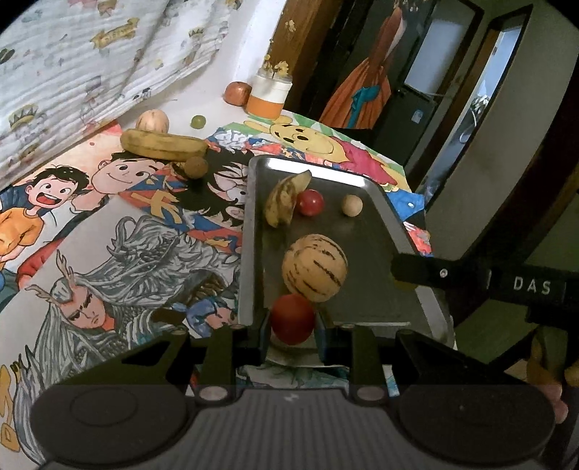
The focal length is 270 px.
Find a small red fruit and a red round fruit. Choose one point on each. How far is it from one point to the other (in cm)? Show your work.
Small red fruit: at (310, 203), depth ≈ 29.4 cm
Red round fruit: at (292, 318), depth ≈ 14.4 cm
Gap in the image plane ≈ 9.2 cm
Depth gap = 29.4 - 14.4 = 15.0 cm
Straight-line distance = sqrt(gap in the image plane^2 + depth gap^2) = sqrt(9.2^2 + 15.0^2) = 17.6 cm
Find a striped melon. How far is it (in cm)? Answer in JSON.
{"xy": [314, 266], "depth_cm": 18.5}
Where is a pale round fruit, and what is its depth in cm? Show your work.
Position in the image: (352, 205)
Edges: (348, 216), (355, 195)
Size in the image = sqrt((355 - 348)^2 + (216 - 195)^2) = 22 px
Real size ≈ 2.8 cm
Depth = focal length * real size / size in the image = 270 * 2.8 / 22 = 34.4 cm
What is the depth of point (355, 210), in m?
0.32
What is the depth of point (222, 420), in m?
0.05
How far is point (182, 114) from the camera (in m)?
0.42
